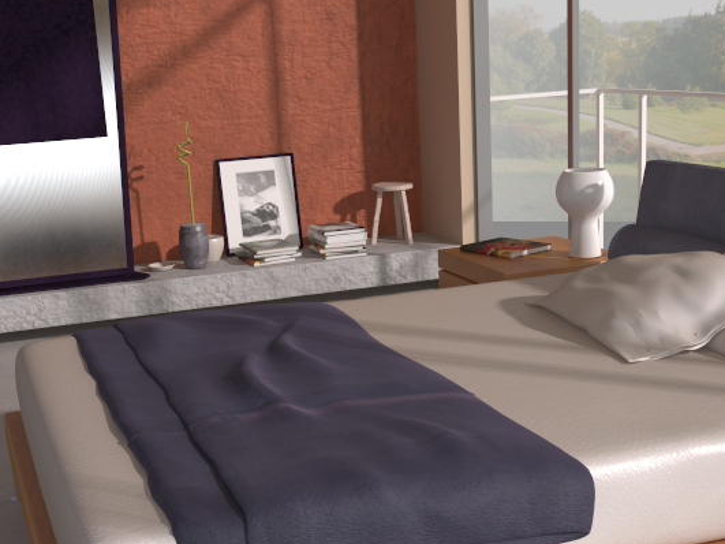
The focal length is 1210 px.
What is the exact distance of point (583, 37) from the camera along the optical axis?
23.1 meters

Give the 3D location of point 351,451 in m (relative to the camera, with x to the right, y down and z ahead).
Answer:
(-0.02, 0.39, 2.61)

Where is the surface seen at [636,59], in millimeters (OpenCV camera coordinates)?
(5042, -3891, 22880)

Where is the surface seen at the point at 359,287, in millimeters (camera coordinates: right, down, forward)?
(-16, 89, 6757)

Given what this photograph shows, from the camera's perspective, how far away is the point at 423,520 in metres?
2.42

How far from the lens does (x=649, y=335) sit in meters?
3.40

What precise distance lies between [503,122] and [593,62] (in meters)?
2.02

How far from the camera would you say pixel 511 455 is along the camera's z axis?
258 cm

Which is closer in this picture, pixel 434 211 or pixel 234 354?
pixel 234 354

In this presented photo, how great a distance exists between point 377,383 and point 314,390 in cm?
17

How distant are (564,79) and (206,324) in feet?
66.7

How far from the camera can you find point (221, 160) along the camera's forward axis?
22.8 feet

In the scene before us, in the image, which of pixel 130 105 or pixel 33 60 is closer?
pixel 33 60

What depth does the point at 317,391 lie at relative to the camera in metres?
3.06

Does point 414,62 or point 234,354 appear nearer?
point 234,354

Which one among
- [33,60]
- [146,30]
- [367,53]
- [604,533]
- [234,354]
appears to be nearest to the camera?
[604,533]

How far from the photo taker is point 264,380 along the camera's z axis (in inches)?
123

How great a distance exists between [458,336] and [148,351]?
3.06 ft

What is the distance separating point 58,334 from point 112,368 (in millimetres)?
3147

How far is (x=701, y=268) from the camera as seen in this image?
138 inches

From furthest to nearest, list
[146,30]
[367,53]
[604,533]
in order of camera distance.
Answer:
[367,53], [146,30], [604,533]

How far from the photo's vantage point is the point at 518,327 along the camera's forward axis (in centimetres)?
375

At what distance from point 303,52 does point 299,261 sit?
4.08 ft
